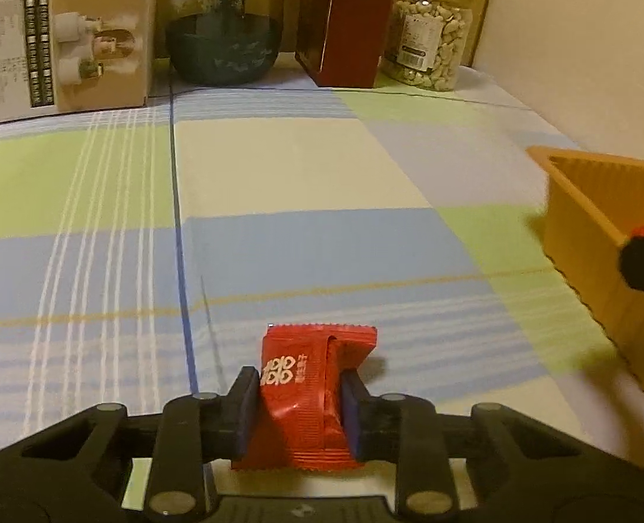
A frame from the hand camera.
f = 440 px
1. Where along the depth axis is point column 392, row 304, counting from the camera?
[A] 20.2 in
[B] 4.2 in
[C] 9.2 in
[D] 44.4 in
C
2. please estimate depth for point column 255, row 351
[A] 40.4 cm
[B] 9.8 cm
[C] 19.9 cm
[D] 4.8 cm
C
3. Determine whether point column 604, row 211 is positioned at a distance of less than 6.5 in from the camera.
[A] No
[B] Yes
A
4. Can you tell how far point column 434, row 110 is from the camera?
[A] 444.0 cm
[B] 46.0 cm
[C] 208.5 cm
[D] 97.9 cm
B
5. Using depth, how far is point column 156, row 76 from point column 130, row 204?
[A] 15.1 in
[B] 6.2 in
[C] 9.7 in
C
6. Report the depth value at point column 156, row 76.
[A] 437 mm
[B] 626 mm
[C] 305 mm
A
